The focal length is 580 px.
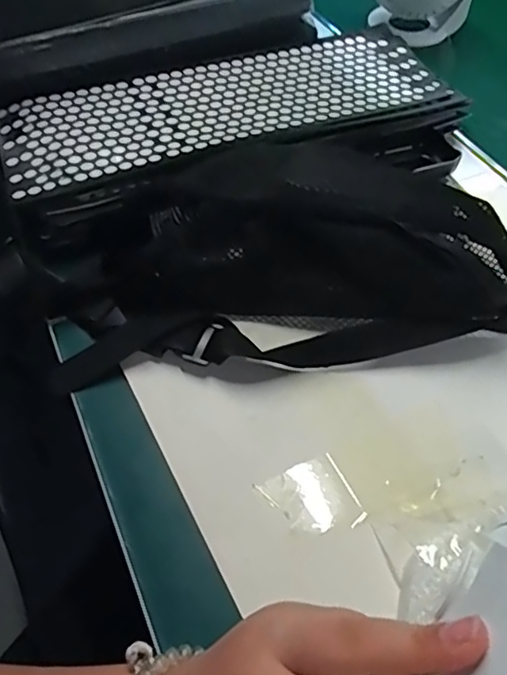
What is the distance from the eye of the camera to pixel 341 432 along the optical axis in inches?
13.82

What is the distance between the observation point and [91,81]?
48.9cm

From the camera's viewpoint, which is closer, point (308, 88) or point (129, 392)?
point (129, 392)

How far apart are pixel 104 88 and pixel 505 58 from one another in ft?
2.711

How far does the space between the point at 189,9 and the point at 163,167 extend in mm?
165

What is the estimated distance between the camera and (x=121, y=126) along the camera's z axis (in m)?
0.467

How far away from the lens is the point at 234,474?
337 millimetres

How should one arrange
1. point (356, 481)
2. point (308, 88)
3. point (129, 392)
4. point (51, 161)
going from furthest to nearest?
point (308, 88) > point (51, 161) > point (129, 392) > point (356, 481)

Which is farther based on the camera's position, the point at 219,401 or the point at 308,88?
the point at 308,88

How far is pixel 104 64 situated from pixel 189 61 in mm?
81

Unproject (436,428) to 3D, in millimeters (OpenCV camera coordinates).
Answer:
(110, 55, 351)

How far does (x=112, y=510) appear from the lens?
1.093ft

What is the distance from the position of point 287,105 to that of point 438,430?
300 millimetres

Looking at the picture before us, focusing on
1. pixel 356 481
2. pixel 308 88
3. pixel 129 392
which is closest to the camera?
pixel 356 481

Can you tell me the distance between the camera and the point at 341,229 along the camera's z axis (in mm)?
382

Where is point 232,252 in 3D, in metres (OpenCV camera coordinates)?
(-0.014, -0.057, 0.387)

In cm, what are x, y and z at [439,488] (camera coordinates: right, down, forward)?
(10.5, 8.5, 32.9)

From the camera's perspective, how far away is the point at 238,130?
0.465 meters

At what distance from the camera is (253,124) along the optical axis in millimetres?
471

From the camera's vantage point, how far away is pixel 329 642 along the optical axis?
7.77 inches

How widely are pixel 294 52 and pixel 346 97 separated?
0.082m

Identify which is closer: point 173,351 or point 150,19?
point 173,351

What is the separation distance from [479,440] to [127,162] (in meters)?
0.318
